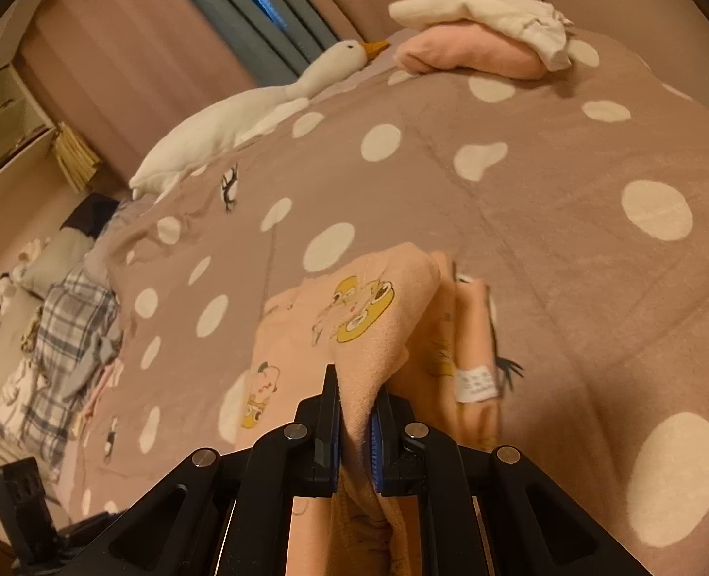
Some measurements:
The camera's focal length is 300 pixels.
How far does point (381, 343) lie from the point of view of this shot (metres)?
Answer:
0.109 m from the camera.
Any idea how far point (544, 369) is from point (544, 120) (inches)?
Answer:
Just about 11.6 in.
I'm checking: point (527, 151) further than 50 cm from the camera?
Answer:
No
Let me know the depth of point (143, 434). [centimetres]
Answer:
Roughly 30.3 cm from the viewpoint.
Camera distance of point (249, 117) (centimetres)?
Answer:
About 64.9 cm.
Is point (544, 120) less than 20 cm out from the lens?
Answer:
No
